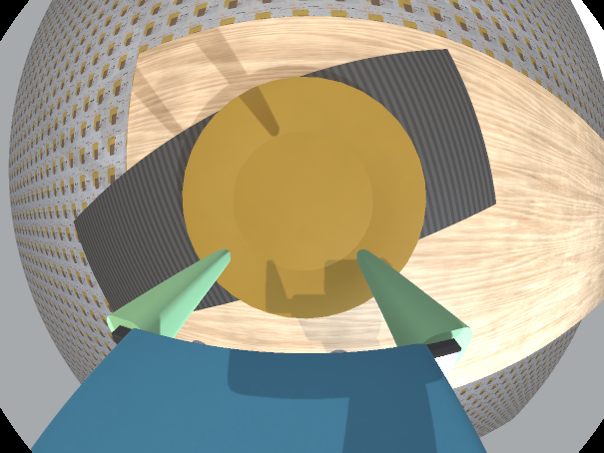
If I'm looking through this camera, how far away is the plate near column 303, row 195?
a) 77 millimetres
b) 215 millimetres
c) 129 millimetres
b
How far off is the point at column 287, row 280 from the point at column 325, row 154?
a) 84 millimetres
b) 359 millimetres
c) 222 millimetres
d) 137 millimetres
d
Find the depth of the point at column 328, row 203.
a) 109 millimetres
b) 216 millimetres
b
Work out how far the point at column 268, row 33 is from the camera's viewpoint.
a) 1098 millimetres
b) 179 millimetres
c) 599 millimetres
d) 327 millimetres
b
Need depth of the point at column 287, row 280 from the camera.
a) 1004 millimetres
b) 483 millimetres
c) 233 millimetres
c
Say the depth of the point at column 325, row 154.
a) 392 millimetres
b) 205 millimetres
b
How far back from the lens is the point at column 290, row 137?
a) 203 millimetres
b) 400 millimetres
a
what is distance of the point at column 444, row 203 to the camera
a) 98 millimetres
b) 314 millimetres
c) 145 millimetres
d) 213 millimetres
d
